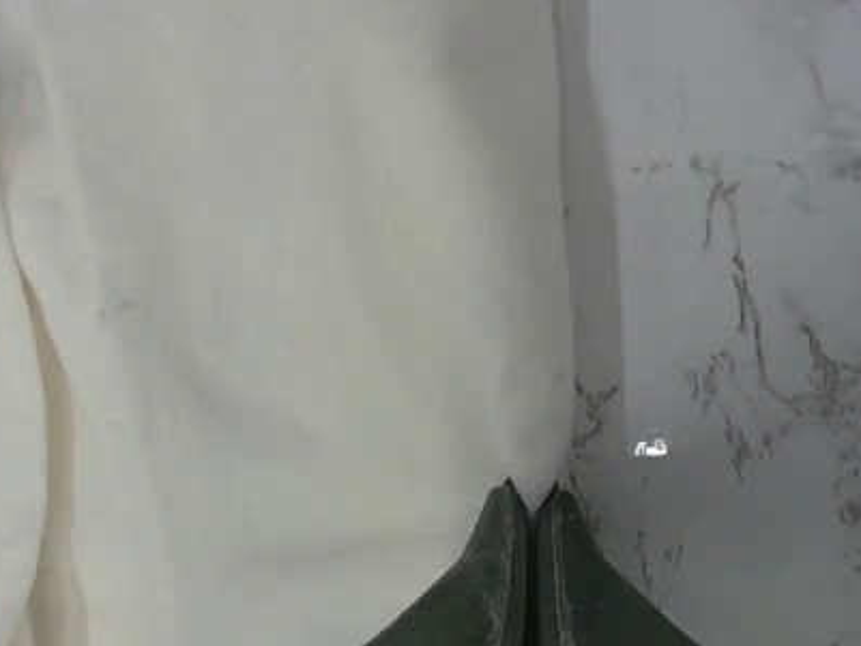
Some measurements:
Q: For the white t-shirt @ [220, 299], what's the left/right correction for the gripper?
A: 6.5 centimeters left
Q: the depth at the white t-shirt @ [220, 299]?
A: 17.0 centimeters
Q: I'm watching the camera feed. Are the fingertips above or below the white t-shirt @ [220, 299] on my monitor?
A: below
